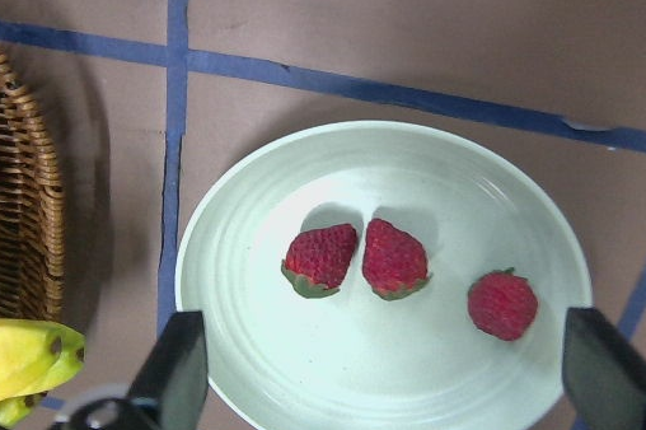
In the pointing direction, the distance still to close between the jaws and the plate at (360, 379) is 15 centimeters.
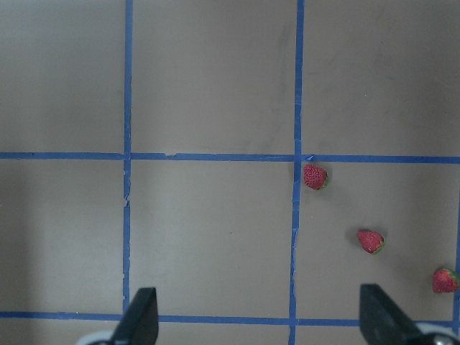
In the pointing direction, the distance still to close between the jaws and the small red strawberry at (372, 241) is 29 centimeters.
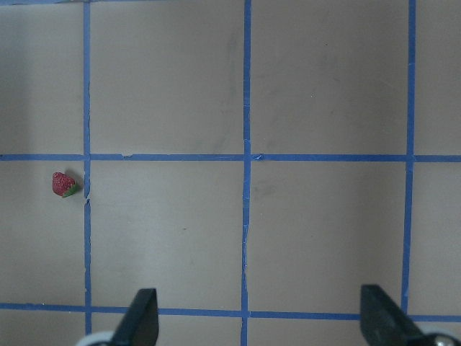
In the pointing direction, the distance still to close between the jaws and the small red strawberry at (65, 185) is 33 centimeters.
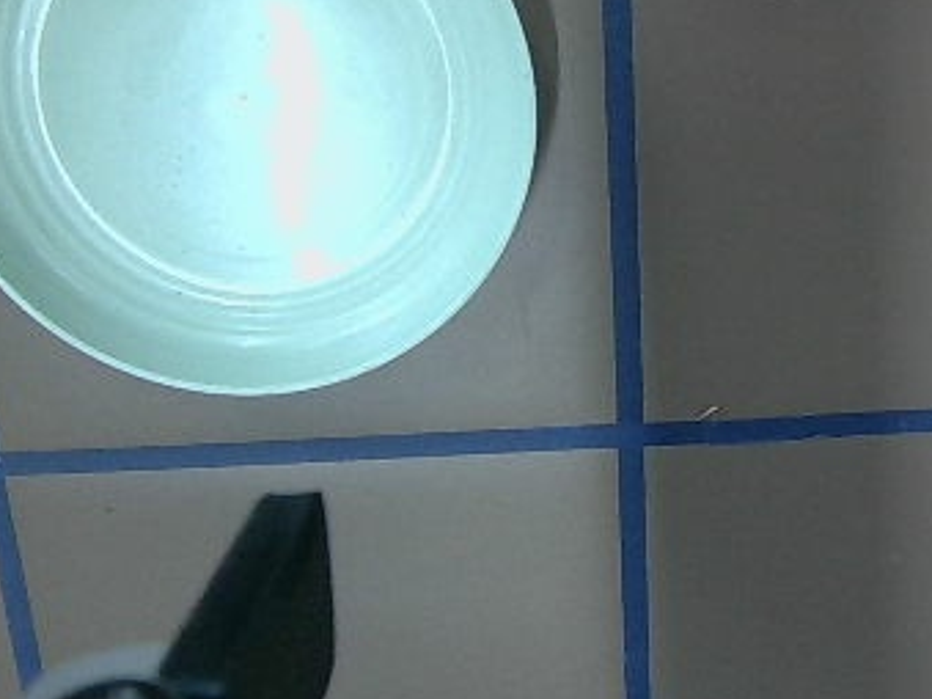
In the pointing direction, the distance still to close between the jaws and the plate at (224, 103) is 28 centimeters.
